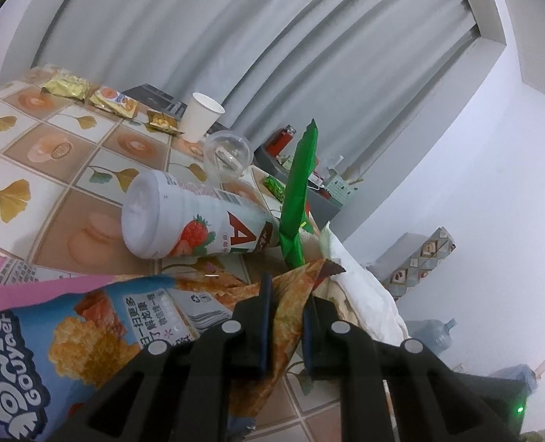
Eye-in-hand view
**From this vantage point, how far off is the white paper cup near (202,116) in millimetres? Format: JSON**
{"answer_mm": 385}

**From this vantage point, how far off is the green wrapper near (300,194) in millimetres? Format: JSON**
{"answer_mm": 222}

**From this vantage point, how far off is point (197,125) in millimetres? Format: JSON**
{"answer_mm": 396}

